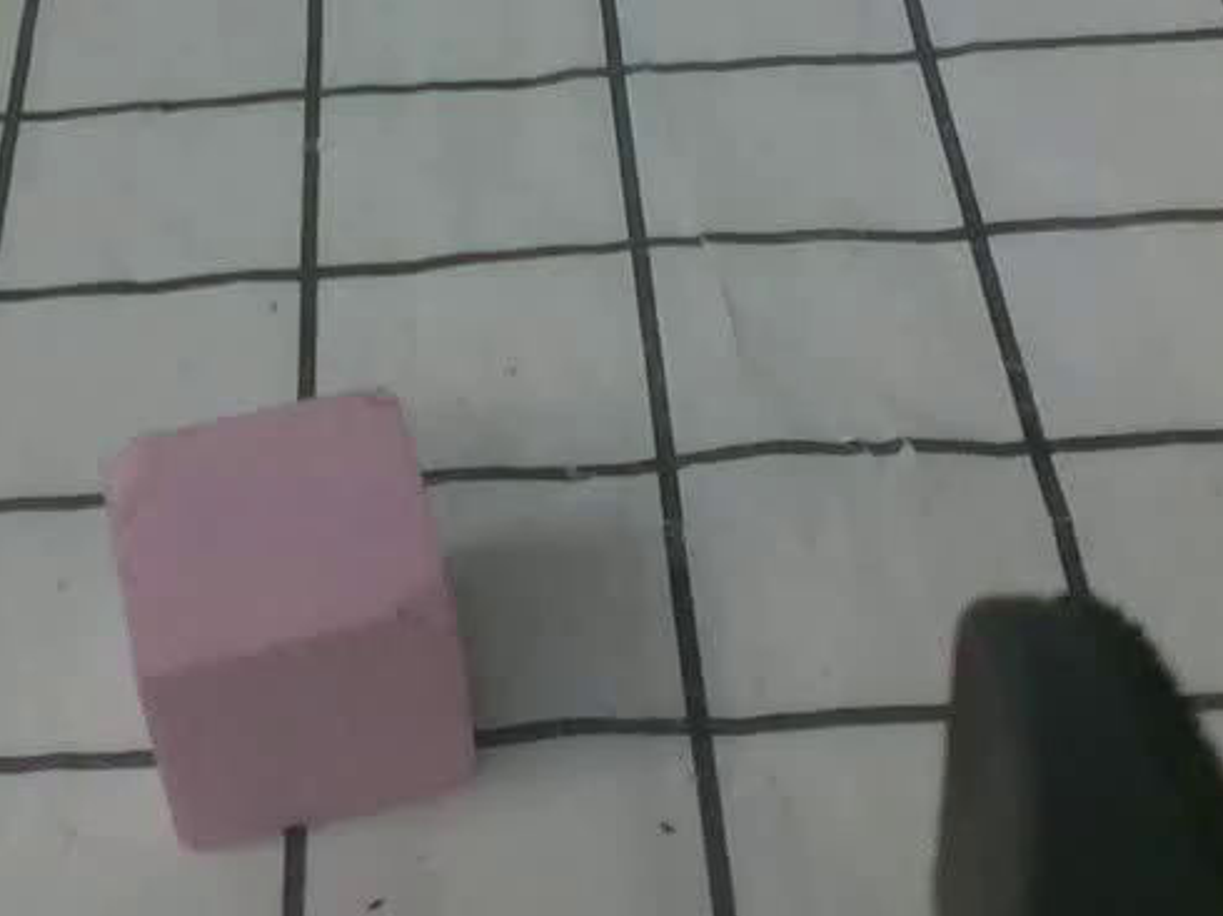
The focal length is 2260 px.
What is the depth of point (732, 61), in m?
0.35
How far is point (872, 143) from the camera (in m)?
0.34
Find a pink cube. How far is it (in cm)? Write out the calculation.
Pixel: (275, 530)
Edges: (245, 417), (335, 816)
Span in pixels = √((335 - 245)² + (816 - 417)²) = 409 px
Actual span ≈ 4.7 cm
Distance from the camera = focal length · actual span / span in pixels = 2260 · 4.7 / 409 = 26.0 cm
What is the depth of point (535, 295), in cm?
32.2
